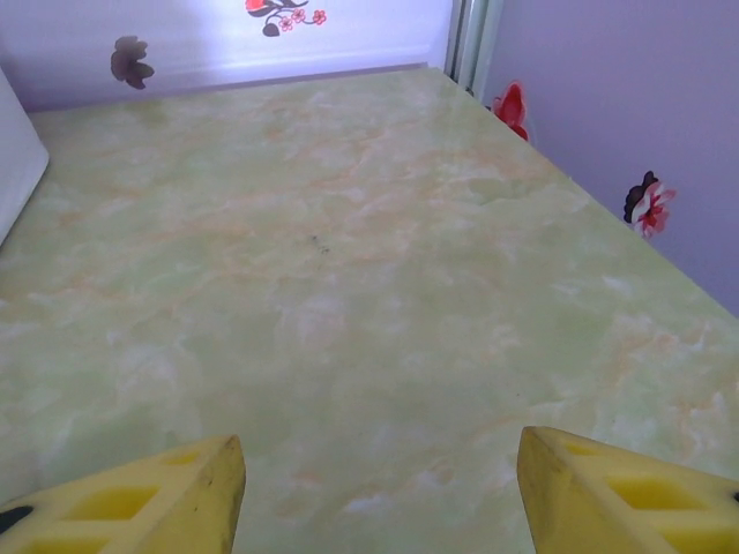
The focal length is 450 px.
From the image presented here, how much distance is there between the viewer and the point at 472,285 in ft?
0.78

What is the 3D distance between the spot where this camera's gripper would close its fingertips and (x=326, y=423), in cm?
9.1

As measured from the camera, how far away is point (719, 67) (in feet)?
0.85

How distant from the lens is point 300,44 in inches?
16.23

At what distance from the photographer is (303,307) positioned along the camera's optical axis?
22.1 cm

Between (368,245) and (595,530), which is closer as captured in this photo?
(595,530)

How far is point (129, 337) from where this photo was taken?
0.671ft

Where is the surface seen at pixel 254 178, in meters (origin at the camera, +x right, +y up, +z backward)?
(-0.079, 0.066, -0.299)

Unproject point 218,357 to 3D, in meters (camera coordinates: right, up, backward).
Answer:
(-0.068, -0.035, -0.199)

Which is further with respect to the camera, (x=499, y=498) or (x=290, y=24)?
(x=290, y=24)

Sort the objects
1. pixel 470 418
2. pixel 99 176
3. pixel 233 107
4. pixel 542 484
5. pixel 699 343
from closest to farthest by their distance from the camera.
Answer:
pixel 542 484 → pixel 470 418 → pixel 699 343 → pixel 99 176 → pixel 233 107

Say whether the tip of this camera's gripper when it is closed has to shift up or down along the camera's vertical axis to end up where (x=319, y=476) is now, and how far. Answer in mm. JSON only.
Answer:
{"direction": "down", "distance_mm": 36}

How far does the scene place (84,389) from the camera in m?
0.18

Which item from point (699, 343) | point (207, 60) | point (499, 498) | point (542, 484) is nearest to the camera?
point (542, 484)

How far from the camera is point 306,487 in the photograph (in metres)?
0.16

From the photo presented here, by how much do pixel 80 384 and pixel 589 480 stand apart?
0.20 metres

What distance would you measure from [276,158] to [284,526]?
0.24 meters

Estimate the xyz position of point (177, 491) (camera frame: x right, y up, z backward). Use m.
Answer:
(-0.030, -0.033, -0.068)

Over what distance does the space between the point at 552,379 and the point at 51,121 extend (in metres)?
0.40

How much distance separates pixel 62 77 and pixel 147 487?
1.361 feet

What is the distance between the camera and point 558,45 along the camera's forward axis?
0.37 m

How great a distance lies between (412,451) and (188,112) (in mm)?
321

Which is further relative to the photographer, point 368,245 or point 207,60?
point 207,60

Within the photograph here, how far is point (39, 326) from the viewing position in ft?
0.68

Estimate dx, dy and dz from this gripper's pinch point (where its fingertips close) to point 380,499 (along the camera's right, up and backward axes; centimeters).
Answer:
(0.1, -4.2, -6.7)

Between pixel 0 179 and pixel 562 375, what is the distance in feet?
1.00

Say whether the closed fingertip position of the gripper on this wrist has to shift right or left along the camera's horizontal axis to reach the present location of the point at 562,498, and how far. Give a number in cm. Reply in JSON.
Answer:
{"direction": "right", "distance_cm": 3.0}
